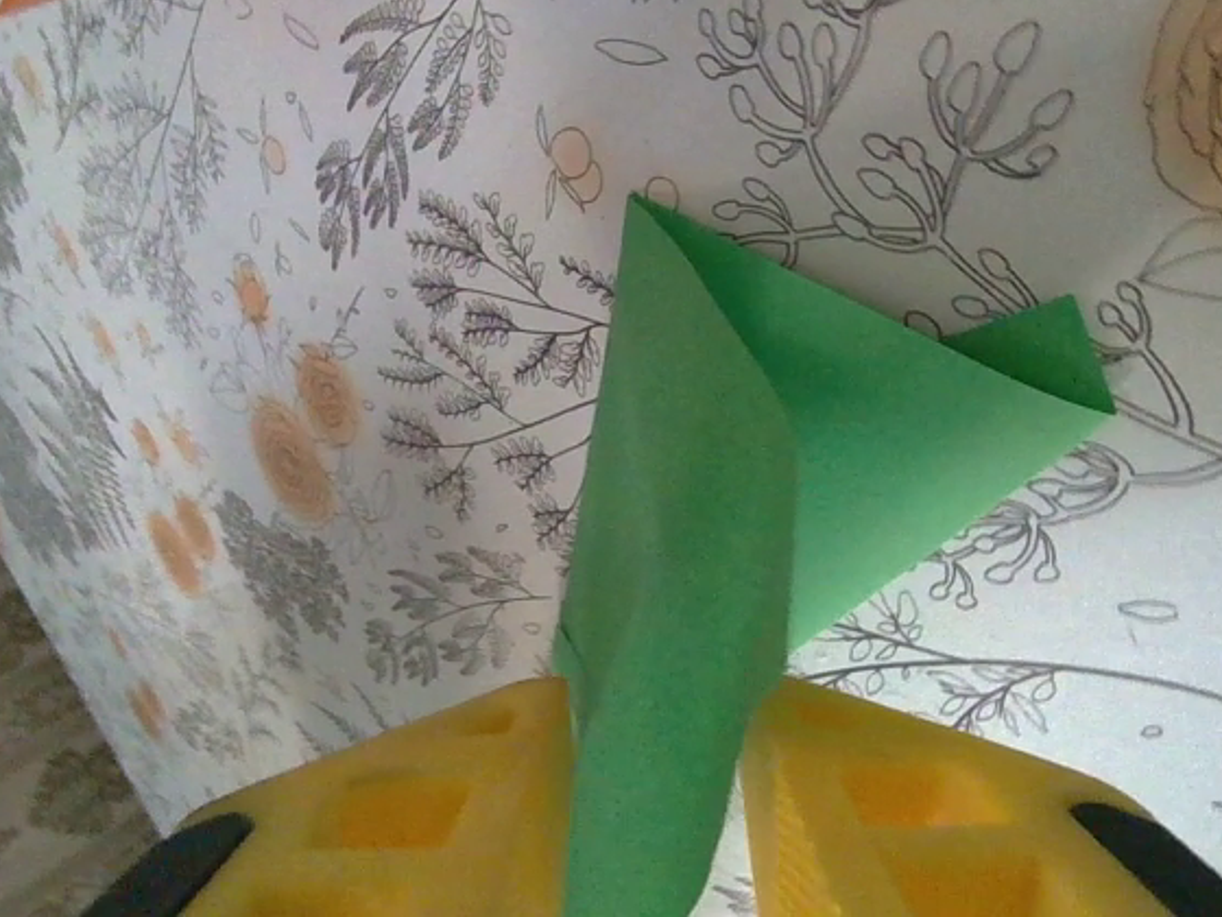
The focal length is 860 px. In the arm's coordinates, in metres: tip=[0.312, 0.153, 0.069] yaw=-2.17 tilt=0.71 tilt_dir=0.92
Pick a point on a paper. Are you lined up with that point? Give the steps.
Paper: pixel (695, 525)
Where the gripper would land if lowered straight down: (737, 644)
Offset right in the picture: about -0.014 m
Offset up in the picture: about 0.006 m
Picture right, in the arm's axes = (cos(yaw), sin(yaw)) = (cos(-2.17), sin(-2.17)) = (-0.564, -0.826)
Picture up, in the arm's axes = (-sin(yaw), cos(yaw)) = (0.826, -0.564)
Move = offset right * picture right + offset up * picture up = -0.014 * (-0.564, -0.826) + 0.006 * (0.826, -0.564) = (0.013, 0.008) m
New position = tip + move = (0.312, 0.153) + (0.013, 0.008) = (0.325, 0.161) m
Length of the move = sqrt(0.013^2 + 0.008^2) = 0.015 m
Lined up (within 0.02 m)? 0.015 < 0.02, so yes
